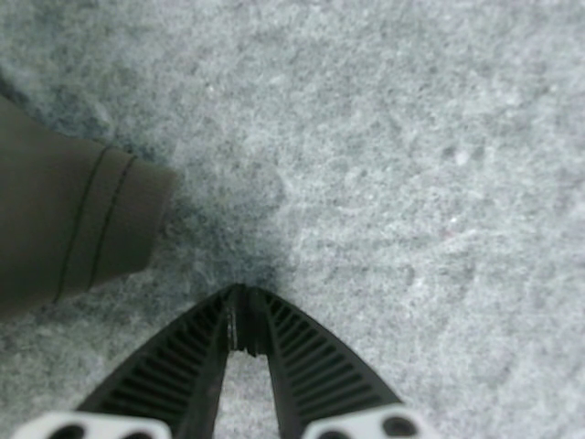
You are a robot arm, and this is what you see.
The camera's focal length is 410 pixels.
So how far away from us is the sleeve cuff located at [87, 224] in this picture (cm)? 12.4 centimeters, roughly.
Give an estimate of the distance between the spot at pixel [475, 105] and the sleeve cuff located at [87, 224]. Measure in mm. Approximately 123 millimeters.
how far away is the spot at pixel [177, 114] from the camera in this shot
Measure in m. I'd estimate 0.131 meters.
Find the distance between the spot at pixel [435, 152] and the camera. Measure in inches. Its depth is about 5.0 inches.
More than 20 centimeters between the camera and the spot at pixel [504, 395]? No.
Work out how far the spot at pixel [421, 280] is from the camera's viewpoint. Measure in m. Looks like 0.131 meters.
